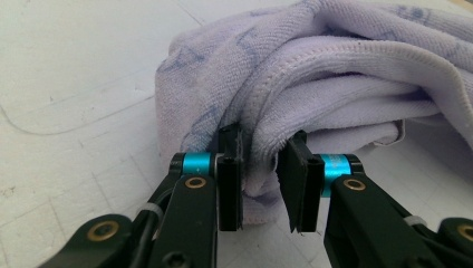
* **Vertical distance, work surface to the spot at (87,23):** 0.000 m
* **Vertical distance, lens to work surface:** 0.120 m
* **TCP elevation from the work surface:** 0.025 m
